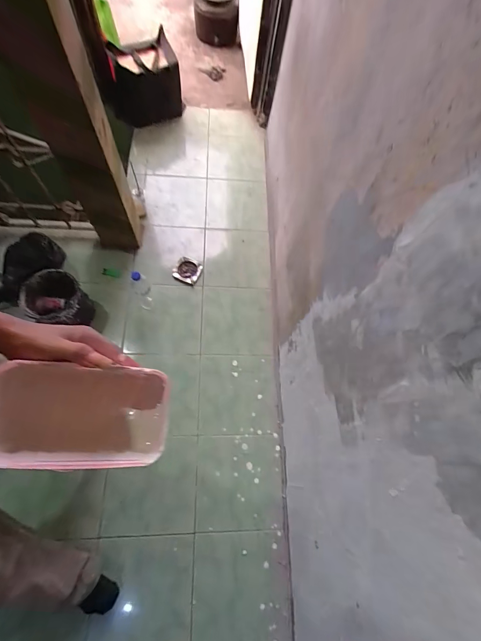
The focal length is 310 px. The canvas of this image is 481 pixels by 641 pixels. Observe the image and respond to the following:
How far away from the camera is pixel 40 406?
43.0cm

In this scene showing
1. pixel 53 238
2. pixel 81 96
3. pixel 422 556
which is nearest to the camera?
pixel 422 556

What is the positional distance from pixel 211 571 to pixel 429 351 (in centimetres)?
103.5

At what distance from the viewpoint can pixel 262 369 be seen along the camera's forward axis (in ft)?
3.981

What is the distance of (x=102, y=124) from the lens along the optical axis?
84.0cm

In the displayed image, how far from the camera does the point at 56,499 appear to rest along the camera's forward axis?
945 millimetres

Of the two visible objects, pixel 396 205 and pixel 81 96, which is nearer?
pixel 396 205

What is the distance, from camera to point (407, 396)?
448 mm

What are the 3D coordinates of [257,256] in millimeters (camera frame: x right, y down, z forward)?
(76, -287, 1396)

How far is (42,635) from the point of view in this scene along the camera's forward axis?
944 millimetres

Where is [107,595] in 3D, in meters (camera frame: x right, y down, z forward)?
(-0.397, 0.818, 0.930)

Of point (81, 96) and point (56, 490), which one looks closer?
point (81, 96)

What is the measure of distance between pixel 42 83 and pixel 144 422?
83.8 centimetres

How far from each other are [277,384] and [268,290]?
39.3cm

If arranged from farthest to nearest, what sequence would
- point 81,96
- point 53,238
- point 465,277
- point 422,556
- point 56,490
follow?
1. point 53,238
2. point 56,490
3. point 81,96
4. point 422,556
5. point 465,277

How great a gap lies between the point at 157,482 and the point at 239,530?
1.059 ft

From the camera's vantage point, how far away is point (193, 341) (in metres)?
1.240

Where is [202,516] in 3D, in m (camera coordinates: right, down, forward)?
(-0.127, 0.660, 1.048)

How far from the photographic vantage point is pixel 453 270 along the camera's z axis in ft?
1.175

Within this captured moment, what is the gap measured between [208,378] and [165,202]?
2.699ft

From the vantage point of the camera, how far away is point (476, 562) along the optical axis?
32.6 centimetres

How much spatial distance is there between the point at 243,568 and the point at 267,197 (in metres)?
1.383
